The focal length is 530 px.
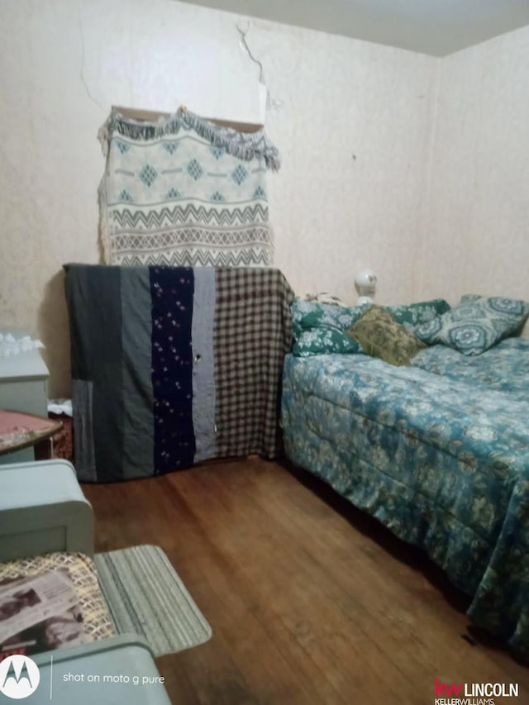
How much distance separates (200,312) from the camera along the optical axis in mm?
2828

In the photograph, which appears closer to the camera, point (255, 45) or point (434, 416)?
point (434, 416)

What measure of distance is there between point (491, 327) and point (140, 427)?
2.01 m

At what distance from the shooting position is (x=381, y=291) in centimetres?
374

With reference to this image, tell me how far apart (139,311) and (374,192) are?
1.83 meters

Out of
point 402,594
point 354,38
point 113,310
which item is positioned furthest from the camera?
point 354,38

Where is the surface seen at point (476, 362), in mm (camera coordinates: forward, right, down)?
(2871, 1149, 54)

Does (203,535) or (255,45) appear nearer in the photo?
(203,535)

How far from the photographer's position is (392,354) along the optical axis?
9.91 ft

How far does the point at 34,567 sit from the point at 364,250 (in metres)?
2.91

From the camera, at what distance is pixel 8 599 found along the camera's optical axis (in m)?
1.10

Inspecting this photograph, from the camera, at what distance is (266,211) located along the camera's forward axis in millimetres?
3143

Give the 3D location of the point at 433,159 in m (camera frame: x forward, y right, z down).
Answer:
(3.67, 1.17, -1.34)

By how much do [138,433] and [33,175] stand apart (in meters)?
1.41

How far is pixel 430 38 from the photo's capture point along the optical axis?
3.21 m

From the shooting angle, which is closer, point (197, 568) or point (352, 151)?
point (197, 568)

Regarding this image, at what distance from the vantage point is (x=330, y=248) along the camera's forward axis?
137 inches

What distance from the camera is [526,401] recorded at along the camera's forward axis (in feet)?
7.34

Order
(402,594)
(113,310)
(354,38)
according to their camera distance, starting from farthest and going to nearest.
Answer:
(354,38)
(113,310)
(402,594)

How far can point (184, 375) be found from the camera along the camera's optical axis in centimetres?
284

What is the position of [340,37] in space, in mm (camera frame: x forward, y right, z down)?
(3221, 460, -1914)

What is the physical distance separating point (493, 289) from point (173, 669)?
9.11 ft

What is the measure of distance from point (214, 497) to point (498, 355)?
66.3 inches
